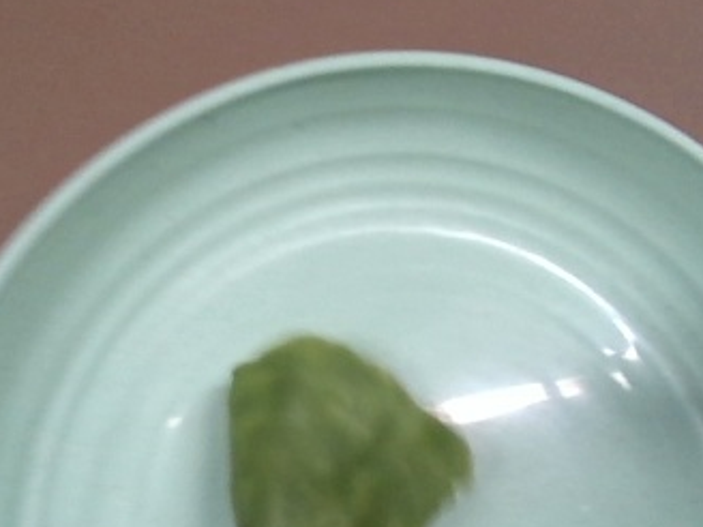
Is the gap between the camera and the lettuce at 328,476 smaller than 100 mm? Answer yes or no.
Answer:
No
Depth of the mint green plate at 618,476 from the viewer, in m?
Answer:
I'd estimate 0.175 m.
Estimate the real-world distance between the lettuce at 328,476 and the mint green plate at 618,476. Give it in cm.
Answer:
Straight line: 6.7 cm.
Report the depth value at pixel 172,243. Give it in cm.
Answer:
I'd estimate 17.1 cm.
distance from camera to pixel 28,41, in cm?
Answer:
19.8 cm from the camera.
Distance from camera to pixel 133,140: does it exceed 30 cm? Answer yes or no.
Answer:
No
